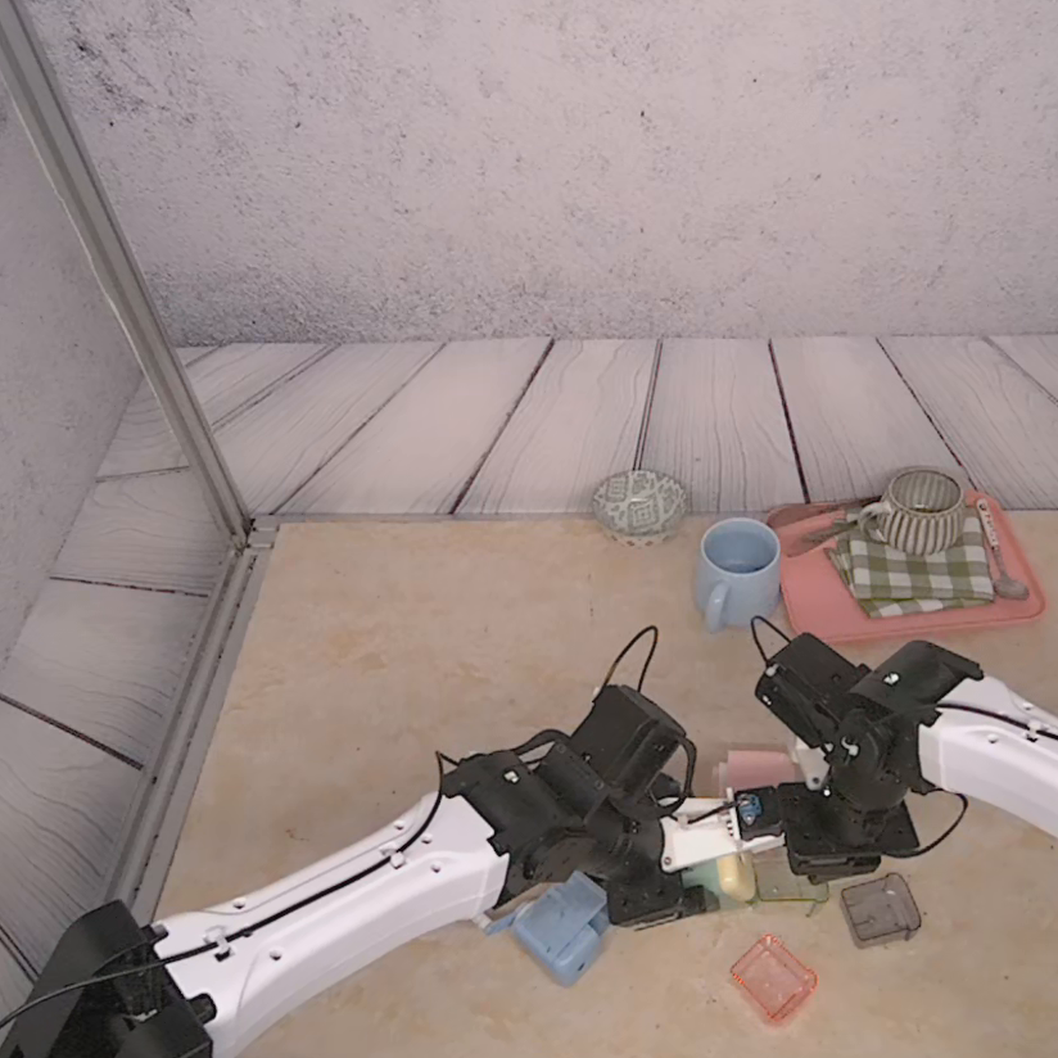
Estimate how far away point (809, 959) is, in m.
0.87
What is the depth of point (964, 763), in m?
0.57
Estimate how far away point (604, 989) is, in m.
0.86
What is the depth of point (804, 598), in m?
1.15
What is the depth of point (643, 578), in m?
1.17
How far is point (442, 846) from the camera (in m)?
0.54
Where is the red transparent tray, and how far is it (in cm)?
(767, 971), 87.0 cm
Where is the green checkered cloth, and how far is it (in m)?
(884, 582), 1.147 m
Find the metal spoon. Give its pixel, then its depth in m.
(1009, 591), 1.144 m
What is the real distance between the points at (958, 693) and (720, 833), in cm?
19.9
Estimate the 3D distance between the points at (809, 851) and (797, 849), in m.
0.009
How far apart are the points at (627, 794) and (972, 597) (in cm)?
64.5
